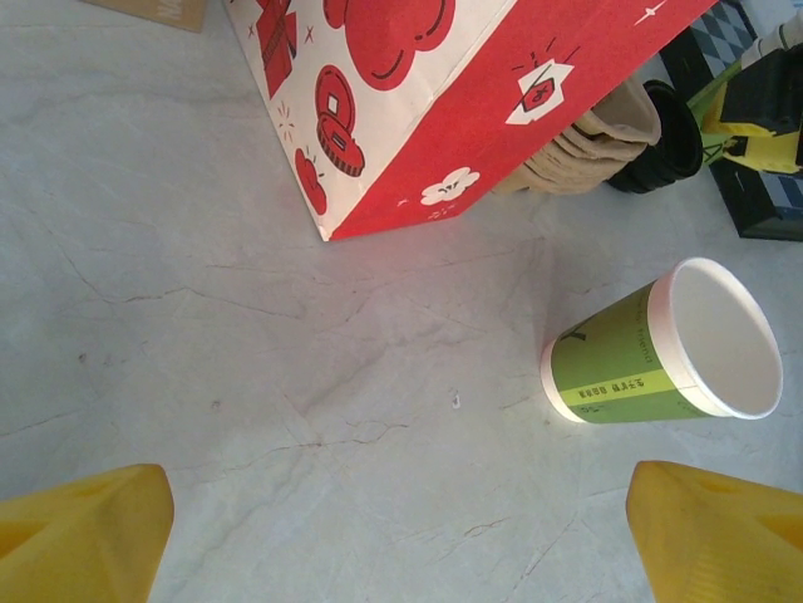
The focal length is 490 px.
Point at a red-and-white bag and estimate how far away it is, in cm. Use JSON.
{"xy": [415, 102], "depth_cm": 19.9}
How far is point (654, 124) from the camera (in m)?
0.326
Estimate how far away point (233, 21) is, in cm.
31.7
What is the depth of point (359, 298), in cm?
29.1
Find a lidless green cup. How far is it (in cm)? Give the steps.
Location: (658, 358)
Endpoints: (658, 278), (663, 419)
Apparent span = √((663 - 658)² + (419 - 278)²) = 141 px
Real span ≈ 7.7 cm
Distance = focal length · real span / apparent span = 490 · 7.7 / 141 = 26.8 cm
